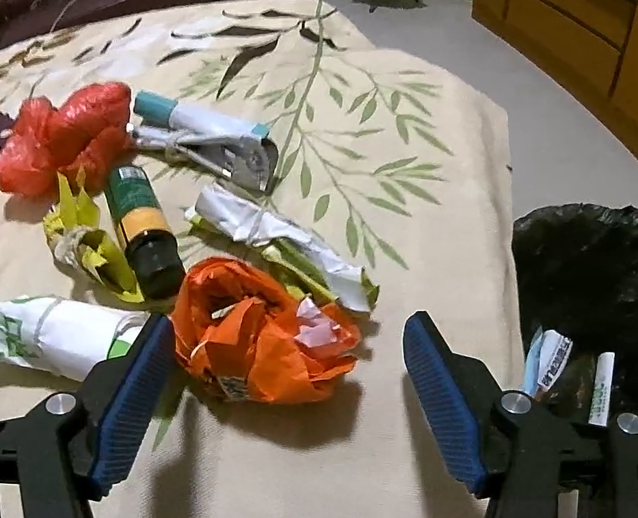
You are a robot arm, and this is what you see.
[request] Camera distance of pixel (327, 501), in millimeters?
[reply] It's 113 mm away.
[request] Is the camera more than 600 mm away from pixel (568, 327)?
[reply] No.
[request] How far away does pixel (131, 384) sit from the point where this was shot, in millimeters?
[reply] I'd estimate 81 mm.
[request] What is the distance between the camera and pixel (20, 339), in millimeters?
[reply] Roughly 125 mm.
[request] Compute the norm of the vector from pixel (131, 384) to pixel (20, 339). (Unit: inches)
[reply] Roughly 3.2 in in a straight line.
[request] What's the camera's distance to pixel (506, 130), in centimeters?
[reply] 26.1 cm or so.
